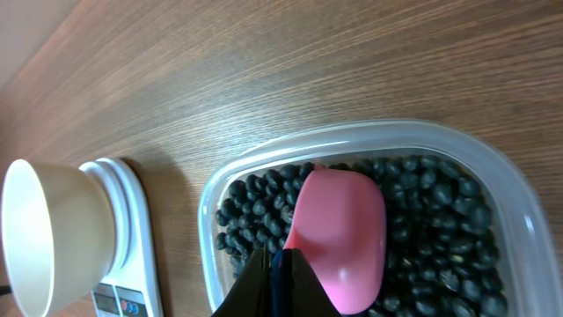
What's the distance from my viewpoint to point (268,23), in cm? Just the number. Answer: 23.0
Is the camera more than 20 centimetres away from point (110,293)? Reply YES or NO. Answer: YES
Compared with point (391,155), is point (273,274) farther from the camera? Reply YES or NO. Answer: NO
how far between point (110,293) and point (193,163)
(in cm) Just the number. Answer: 22.6
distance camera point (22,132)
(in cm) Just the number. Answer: 62.2
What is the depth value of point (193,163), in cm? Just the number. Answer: 28.9
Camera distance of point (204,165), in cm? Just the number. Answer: 28.0
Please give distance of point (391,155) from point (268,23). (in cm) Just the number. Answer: 15.4
